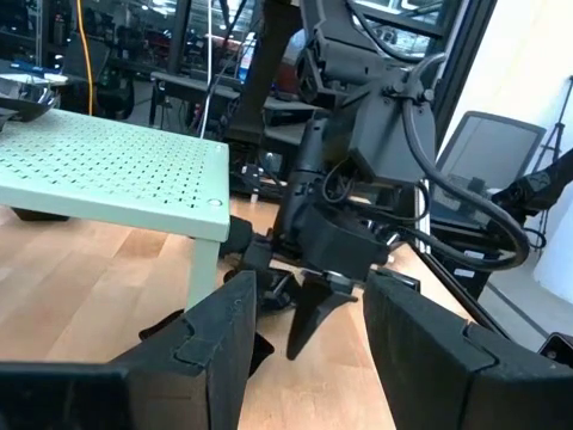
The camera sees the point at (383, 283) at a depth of 95 millimeters.
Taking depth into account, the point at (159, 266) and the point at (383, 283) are 387 millimeters apart.
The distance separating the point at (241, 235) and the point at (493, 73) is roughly 2339 millimeters.
